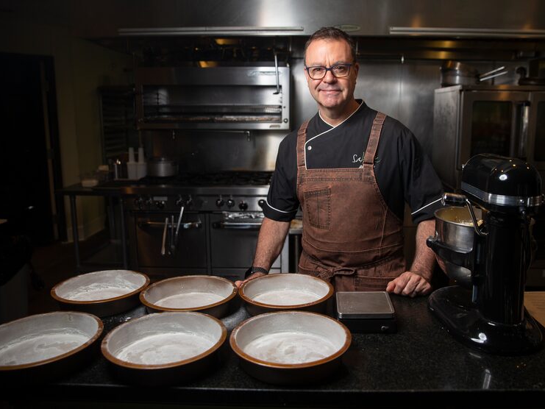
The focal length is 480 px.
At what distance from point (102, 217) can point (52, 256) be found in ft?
4.80

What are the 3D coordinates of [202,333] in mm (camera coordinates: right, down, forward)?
(-196, 361, 1338)

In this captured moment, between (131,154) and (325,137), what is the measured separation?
291cm

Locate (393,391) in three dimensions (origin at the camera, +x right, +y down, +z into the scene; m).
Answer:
(0.29, 0.45, 1.15)

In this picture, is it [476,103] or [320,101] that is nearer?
[320,101]

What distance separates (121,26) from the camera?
4103 mm

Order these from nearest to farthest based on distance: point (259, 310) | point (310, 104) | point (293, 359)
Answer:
point (293, 359), point (259, 310), point (310, 104)

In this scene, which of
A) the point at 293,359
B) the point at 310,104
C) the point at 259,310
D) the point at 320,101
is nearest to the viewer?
the point at 293,359

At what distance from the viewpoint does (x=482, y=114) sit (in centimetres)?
420

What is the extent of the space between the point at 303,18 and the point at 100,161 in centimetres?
425

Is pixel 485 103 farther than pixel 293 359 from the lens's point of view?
Yes

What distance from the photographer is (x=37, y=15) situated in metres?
5.48

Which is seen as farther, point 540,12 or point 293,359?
point 540,12

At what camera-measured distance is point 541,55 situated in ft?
15.3

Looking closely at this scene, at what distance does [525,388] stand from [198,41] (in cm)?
411

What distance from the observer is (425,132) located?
4.82 meters

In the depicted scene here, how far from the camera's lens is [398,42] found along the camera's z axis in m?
4.66

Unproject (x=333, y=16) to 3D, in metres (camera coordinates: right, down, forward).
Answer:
(0.52, -1.59, 4.02)

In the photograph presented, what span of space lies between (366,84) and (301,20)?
1073 millimetres

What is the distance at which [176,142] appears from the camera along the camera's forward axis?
194 inches

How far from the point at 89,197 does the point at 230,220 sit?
3.37 metres

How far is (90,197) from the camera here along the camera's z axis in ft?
21.8

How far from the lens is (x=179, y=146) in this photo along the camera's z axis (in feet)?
16.2
